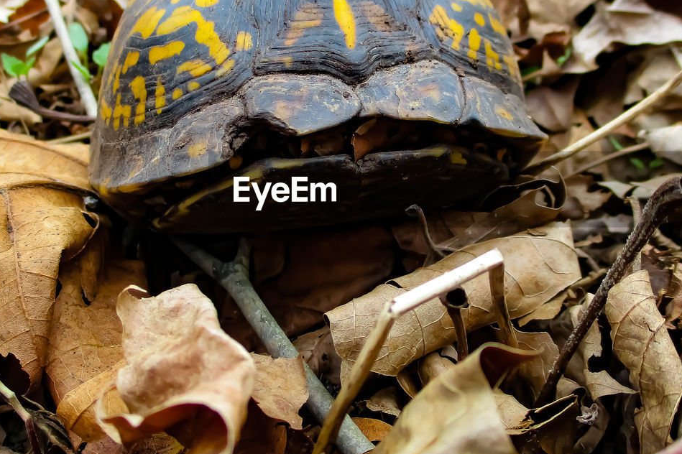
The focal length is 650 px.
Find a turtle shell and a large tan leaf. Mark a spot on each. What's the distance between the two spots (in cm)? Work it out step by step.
Turtle shell: pixel (307, 80), depth ≈ 15.3 cm
Large tan leaf: pixel (432, 321), depth ≈ 14.6 cm
Offset across the image ≈ 6.3 cm
Depth offset = 15.3 - 14.6 = 0.7 cm
Straight-line distance = sqrt(offset across the image^2 + depth offset^2) = sqrt(6.3^2 + 0.7^2) = 6.3 cm
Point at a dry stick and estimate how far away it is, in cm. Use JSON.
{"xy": [369, 361], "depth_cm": 10.7}
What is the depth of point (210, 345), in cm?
10.9
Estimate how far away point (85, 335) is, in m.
0.16
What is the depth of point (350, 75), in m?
0.15
